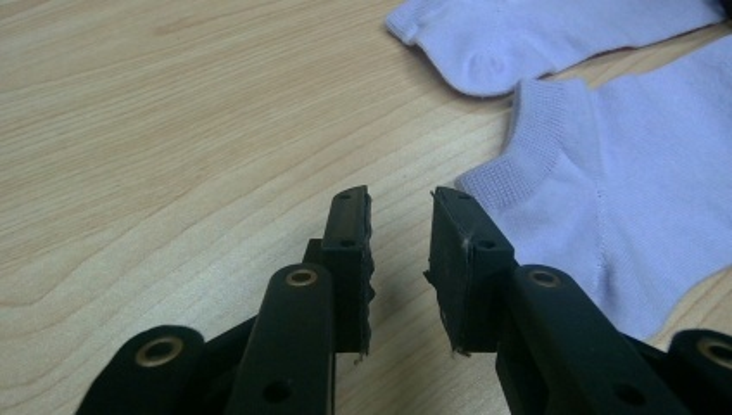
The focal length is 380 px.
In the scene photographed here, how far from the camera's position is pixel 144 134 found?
0.491 ft

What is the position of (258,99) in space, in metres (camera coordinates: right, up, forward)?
(-0.045, 0.045, 0.158)

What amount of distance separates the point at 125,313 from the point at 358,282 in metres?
0.087

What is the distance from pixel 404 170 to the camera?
5.56 inches

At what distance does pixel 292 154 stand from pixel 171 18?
105 mm

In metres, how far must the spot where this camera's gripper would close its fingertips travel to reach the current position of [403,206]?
0.023

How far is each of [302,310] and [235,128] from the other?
0.358 ft

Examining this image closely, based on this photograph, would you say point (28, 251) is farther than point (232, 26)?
No

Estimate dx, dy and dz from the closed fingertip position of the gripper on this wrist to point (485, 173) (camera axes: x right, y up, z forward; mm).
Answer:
(28, 17, 5)

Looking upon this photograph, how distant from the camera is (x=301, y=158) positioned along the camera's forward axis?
144mm

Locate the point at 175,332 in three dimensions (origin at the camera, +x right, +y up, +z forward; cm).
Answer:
(-3.2, -2.1, 6.3)

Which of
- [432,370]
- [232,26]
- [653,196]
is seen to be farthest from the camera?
[232,26]

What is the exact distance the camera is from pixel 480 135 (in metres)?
0.148

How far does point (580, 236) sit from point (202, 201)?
13.3 cm

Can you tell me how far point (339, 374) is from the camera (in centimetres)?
10.9

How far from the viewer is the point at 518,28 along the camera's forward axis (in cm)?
17.2

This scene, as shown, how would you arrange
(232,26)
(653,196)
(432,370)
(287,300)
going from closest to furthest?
(287,300), (432,370), (653,196), (232,26)

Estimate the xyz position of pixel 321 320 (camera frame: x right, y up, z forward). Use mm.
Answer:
(-7, -18, 60)

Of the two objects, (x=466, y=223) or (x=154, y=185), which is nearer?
(x=466, y=223)

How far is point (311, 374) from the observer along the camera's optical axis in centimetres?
5.1

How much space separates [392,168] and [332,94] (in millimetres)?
45

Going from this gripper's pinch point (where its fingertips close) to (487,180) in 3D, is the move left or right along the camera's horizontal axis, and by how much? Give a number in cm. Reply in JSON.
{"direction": "right", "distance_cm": 2.8}

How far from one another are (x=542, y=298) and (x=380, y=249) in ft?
0.224

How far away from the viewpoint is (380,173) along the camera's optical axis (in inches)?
5.53

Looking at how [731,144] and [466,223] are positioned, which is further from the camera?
[731,144]

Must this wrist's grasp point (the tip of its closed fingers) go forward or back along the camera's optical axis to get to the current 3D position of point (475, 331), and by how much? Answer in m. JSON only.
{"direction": "back", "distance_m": 0.036}

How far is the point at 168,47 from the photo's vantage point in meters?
0.172
